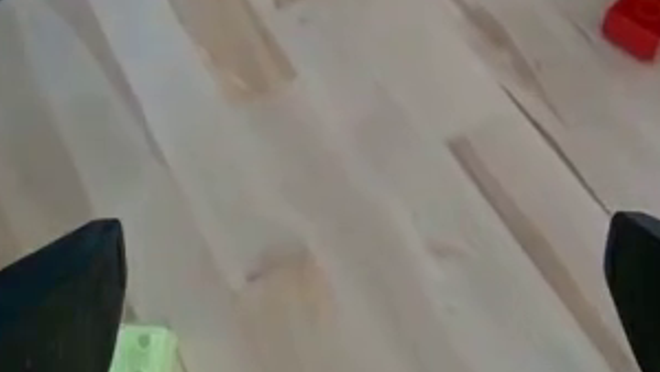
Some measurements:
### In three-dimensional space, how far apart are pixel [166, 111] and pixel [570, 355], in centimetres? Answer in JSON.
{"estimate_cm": 24.5}

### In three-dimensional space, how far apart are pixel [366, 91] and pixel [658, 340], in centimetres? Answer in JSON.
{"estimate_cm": 30.5}

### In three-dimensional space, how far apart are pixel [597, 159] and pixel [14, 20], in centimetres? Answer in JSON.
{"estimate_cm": 36.0}

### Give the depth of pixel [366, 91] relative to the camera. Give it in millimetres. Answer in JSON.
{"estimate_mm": 392}

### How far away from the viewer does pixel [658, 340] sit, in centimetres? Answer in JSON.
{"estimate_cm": 9.7}

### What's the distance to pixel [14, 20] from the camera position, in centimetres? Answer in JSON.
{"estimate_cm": 45.0}

